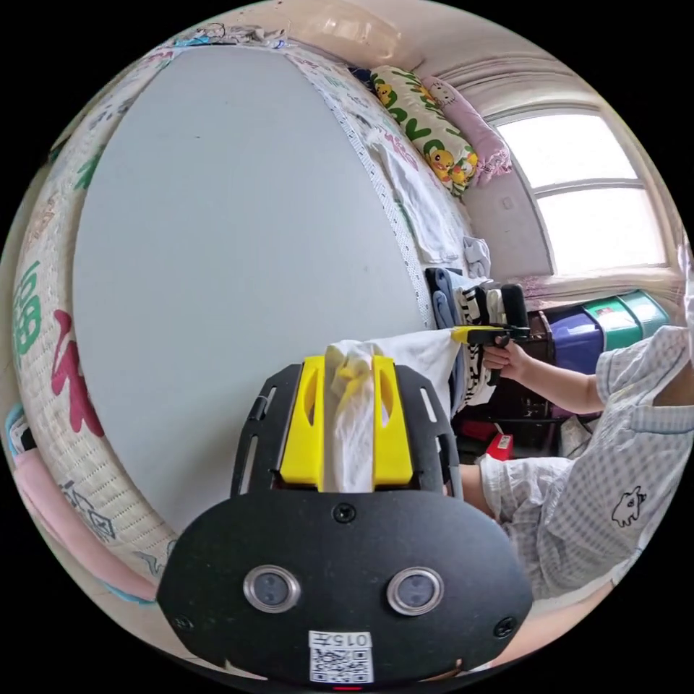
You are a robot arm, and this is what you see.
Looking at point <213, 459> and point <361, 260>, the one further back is point <361, 260>.
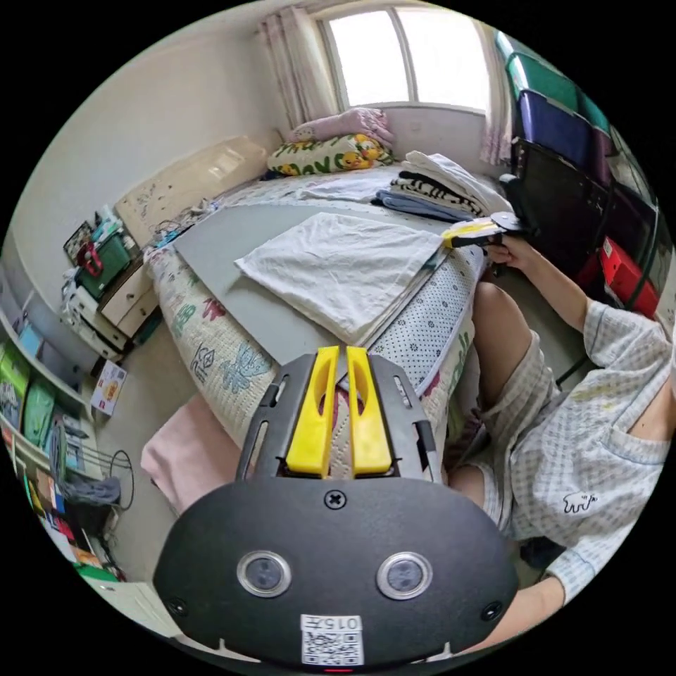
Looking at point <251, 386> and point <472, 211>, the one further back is point <472, 211>.
